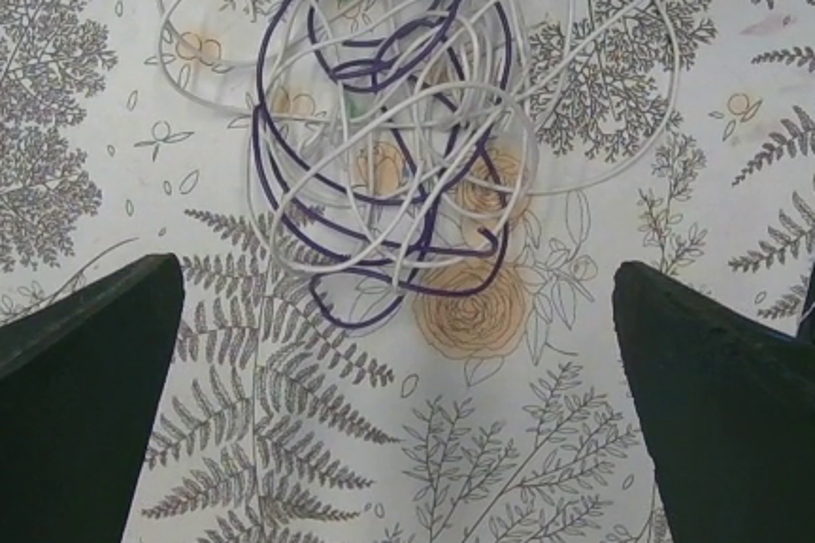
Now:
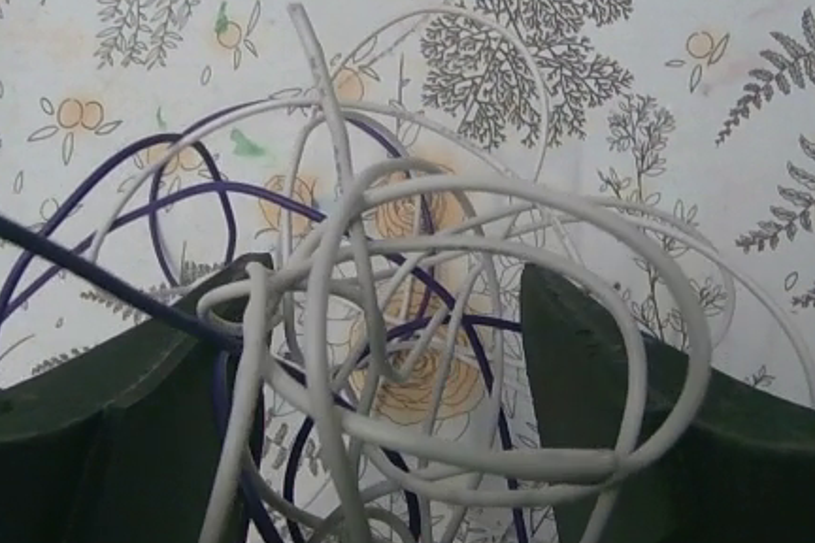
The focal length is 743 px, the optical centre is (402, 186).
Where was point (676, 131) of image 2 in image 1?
[705, 169]
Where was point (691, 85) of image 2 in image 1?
[724, 135]
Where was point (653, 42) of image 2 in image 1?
[704, 94]
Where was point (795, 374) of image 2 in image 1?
hidden
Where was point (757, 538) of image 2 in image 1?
on the gripper
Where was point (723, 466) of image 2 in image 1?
on the gripper
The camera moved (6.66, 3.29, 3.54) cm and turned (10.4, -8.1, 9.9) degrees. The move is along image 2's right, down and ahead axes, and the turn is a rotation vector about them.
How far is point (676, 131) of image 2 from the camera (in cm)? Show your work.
Match in image 1: (705, 169)
Lens distortion: small
Corrected for the turn = (705, 169) rotated by (-10.4, 8.1, -9.9) degrees = (842, 242)
Shift in x = 842 - 676 = 166 px
Pixels from centre = 842 - 402 = 440 px
Depth = (focal length × move right - pixels from centre × move ahead) / shift = (743 × 6.66 - 440 × 3.54) / 166 = (4948.38 - 1557.6) / 166 = 3390.78 / 166 = 20.4 cm
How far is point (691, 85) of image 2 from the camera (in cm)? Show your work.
Match in image 1: (724, 135)
Lens distortion: small
Corrected for the turn = (724, 135) rotated by (-10.4, 8.1, -9.9) degrees = (853, 203)
Shift in x = 853 - 691 = 162 px
Pixels from centre = 853 - 402 = 451 px
Depth = (focal length × move right - pixels from centre × move ahead) / shift = (743 × 6.66 - 451 × 3.54) / 162 = (4948.38 - 1596.54) / 162 = 3351.84 / 162 = 20.7 cm
